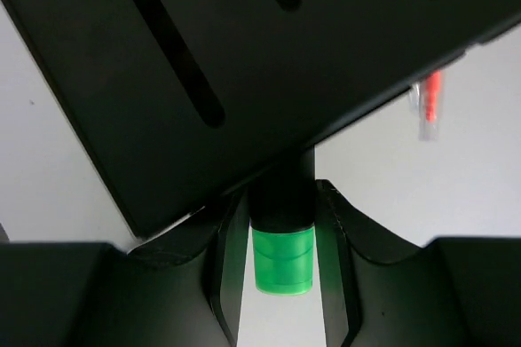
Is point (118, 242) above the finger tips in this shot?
No.

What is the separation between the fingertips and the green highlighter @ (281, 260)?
1.3 inches.

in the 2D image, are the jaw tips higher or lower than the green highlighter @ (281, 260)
Higher.

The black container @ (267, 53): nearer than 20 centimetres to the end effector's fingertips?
Yes.

